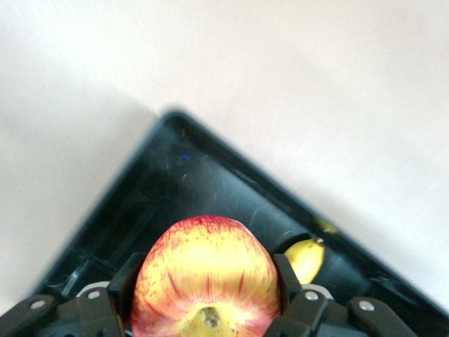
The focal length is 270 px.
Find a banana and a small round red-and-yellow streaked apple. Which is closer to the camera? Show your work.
Banana: at (304, 255), depth ≈ 28.9 cm
Small round red-and-yellow streaked apple: at (206, 282), depth ≈ 11.4 cm
Compare the depths: 11.4 < 28.9
Closer to the camera: small round red-and-yellow streaked apple
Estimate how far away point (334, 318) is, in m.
0.10
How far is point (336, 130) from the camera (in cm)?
31.8
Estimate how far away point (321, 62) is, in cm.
30.8
